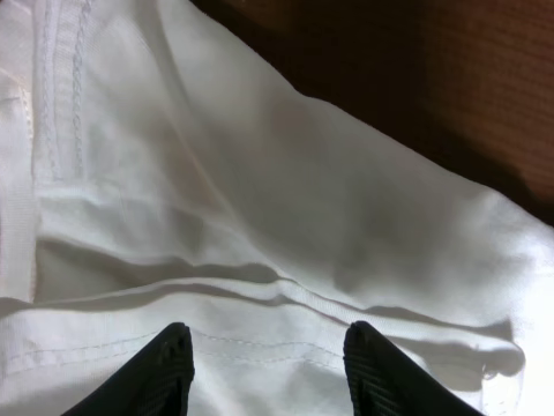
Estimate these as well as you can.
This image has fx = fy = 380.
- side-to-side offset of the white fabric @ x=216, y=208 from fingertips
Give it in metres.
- left: 0.017 m
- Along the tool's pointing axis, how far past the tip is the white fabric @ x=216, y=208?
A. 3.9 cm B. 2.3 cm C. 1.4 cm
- A.
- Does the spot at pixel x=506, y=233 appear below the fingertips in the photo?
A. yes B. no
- B.
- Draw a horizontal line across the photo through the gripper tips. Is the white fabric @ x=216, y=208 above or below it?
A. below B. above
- B.
